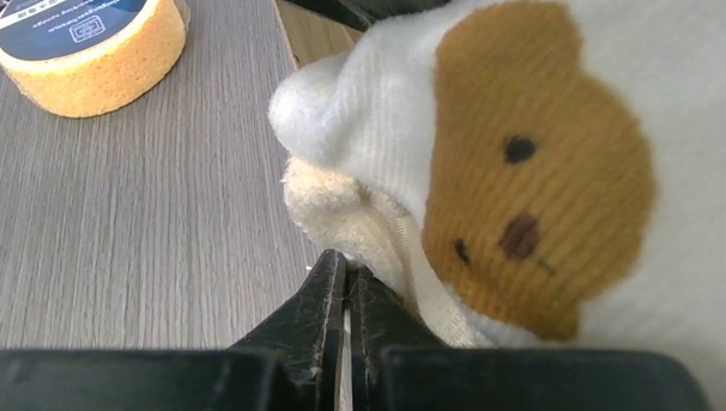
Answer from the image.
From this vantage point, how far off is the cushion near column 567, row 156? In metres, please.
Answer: 0.05
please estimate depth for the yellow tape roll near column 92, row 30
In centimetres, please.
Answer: 29
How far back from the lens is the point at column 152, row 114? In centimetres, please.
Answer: 30
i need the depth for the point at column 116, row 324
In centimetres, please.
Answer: 23
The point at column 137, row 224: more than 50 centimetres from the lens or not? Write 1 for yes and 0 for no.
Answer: 0
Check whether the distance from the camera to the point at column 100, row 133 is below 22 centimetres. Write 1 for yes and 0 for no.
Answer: 0
